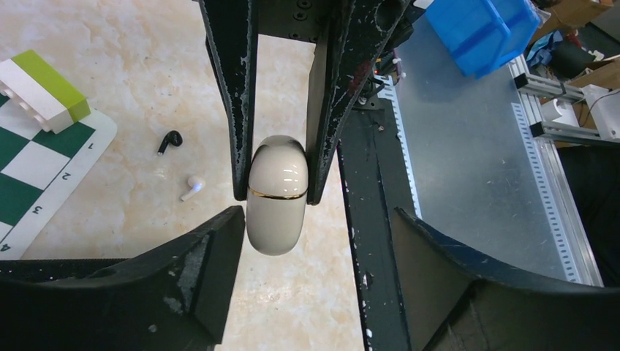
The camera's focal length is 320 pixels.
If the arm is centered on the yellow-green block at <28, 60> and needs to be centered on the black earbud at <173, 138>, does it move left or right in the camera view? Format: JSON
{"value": "right"}
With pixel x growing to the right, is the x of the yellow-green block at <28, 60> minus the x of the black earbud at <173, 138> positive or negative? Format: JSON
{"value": "negative"}
